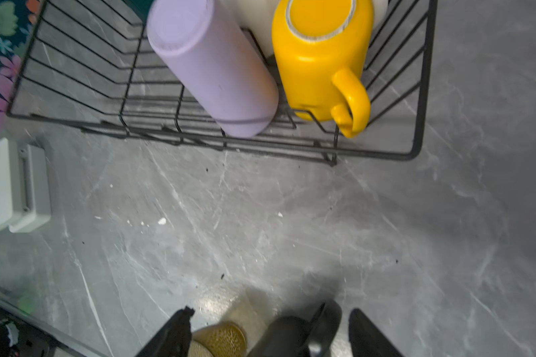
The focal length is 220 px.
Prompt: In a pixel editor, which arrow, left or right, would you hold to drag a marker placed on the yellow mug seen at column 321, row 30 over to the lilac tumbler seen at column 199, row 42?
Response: Left.

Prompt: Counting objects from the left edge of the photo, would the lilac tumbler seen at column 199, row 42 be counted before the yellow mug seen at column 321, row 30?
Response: Yes.

